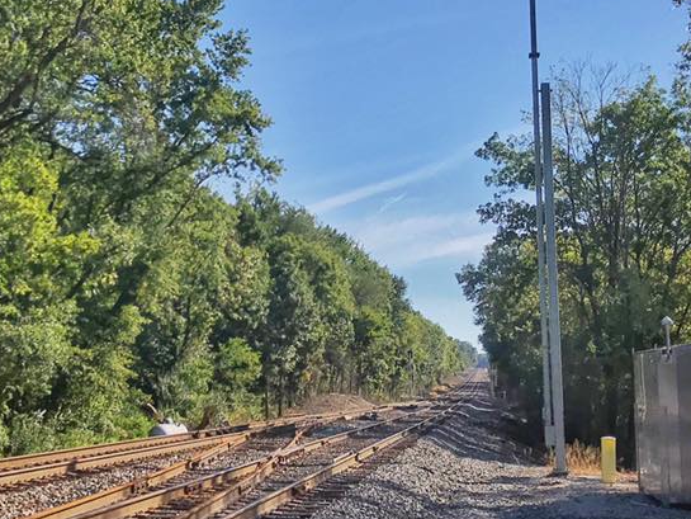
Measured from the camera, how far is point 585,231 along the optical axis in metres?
34.3

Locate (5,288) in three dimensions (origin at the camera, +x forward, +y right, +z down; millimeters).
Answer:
(19768, -7096, 615)

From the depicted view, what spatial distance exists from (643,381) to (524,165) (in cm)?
2229

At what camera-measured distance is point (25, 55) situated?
17171 millimetres

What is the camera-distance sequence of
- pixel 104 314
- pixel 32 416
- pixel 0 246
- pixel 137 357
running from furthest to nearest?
pixel 137 357 → pixel 104 314 → pixel 32 416 → pixel 0 246

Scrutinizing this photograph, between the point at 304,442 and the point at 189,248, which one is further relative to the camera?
the point at 189,248

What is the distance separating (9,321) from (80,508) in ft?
34.6

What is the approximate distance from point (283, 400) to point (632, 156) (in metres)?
27.0

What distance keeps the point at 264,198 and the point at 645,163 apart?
33.6 meters

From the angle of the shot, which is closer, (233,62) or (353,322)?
(233,62)

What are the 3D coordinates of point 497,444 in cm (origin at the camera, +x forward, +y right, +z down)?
(3432, 519, 638)

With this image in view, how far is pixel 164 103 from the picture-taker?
25567mm

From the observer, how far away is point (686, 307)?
30432 mm

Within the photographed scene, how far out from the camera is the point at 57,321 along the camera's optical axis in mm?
23138

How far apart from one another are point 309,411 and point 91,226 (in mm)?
29054

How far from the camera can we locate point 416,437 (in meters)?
29.2

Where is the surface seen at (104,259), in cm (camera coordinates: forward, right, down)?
(2539, -640, 0)

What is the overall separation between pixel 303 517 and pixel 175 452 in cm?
992

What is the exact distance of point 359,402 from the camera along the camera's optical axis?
63522 millimetres

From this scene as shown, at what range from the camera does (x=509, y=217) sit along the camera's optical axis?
122 ft

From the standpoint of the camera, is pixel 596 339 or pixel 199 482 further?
pixel 596 339

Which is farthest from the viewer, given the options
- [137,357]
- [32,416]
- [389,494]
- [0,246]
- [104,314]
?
[137,357]

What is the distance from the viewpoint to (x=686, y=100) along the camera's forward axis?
30.4 metres
